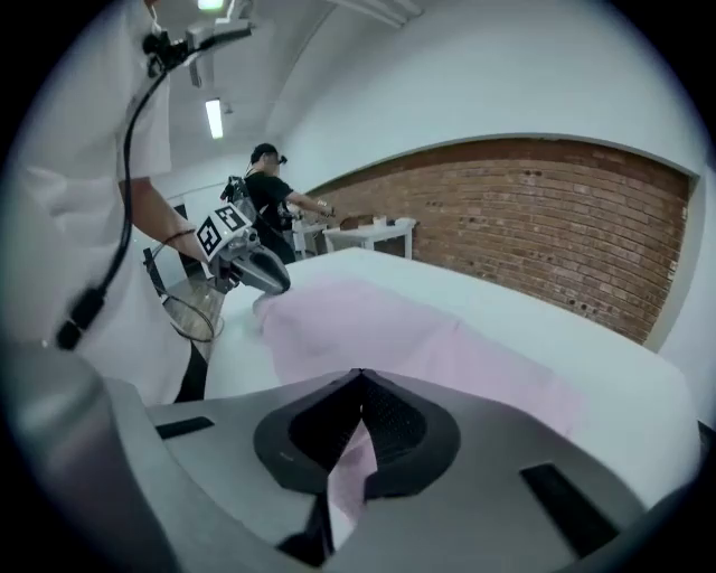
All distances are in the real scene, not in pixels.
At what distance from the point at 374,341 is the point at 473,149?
57.86 inches

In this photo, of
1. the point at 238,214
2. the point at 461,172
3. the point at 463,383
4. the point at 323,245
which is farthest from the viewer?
the point at 323,245

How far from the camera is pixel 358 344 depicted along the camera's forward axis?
0.24 metres

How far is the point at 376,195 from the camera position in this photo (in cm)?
178.7

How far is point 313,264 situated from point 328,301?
327mm

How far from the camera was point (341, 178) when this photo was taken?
2.14 m

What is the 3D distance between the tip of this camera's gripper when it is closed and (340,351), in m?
0.13

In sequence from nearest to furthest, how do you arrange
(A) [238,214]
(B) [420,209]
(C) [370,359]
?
(C) [370,359] → (A) [238,214] → (B) [420,209]

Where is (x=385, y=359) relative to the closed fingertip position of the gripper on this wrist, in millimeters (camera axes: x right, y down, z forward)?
(38, 38, 102)

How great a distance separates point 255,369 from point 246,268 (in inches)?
6.54

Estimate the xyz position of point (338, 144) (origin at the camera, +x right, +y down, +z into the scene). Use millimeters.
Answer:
(-292, -1844, 1751)

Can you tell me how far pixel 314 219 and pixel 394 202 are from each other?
7.028 feet

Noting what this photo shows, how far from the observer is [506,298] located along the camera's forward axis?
30.3 centimetres

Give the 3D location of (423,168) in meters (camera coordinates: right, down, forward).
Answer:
(0.539, -1.057, 1.236)

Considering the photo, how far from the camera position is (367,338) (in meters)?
0.25

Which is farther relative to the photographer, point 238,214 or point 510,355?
point 238,214

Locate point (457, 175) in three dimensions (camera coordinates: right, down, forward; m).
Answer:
(0.734, -0.882, 1.049)

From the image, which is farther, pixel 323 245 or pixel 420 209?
pixel 323 245

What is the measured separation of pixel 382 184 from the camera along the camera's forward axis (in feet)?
5.44

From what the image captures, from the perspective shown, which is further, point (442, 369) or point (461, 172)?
point (461, 172)

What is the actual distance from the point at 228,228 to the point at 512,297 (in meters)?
0.58

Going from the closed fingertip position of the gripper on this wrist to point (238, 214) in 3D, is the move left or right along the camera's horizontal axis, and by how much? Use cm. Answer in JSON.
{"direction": "left", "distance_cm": 22.9}

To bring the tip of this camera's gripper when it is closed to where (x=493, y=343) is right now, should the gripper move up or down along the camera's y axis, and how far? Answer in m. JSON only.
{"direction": "down", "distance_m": 0.025}

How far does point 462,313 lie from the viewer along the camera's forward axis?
0.919 ft

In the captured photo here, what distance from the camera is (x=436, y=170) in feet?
3.79

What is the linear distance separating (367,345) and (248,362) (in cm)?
18.4

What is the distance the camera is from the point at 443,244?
1.38 m
